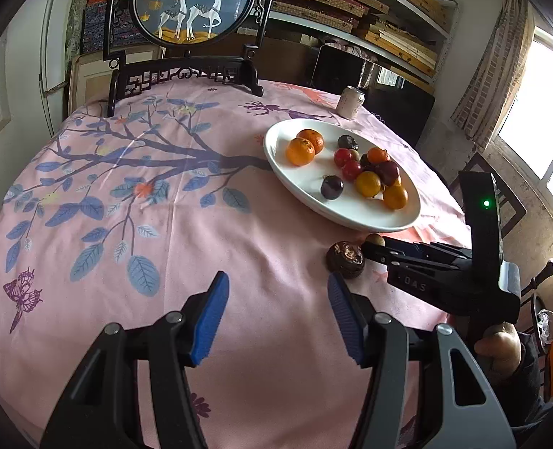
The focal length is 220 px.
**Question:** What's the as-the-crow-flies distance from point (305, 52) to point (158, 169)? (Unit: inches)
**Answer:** 45.7 in

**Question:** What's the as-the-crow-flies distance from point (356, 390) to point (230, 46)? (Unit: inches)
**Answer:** 52.9 in

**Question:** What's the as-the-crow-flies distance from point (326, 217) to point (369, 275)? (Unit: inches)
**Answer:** 3.1 in

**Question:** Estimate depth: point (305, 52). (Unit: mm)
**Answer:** 941 mm

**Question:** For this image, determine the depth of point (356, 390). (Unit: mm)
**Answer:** 133 mm

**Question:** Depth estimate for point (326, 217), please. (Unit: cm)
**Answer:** 23.4 cm

